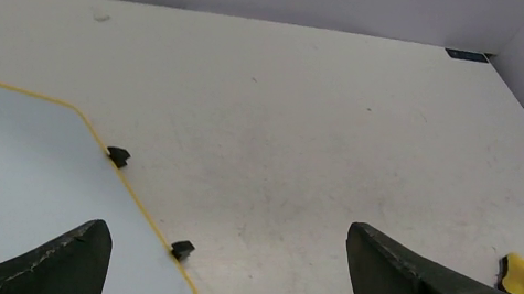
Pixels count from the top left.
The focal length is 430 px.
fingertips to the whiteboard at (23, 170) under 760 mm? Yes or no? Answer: Yes.
